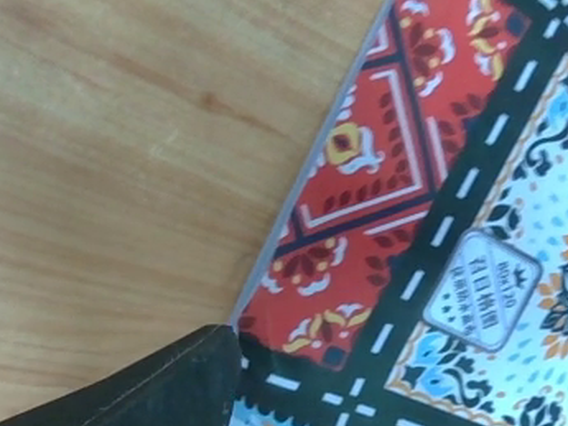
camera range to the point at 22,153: 15.8cm
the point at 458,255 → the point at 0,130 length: 10.8cm
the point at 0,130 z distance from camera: 15.7cm
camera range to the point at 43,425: 9.9cm
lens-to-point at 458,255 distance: 18.5cm
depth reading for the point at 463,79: 17.8cm
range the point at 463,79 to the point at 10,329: 11.8cm
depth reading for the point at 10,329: 16.3cm
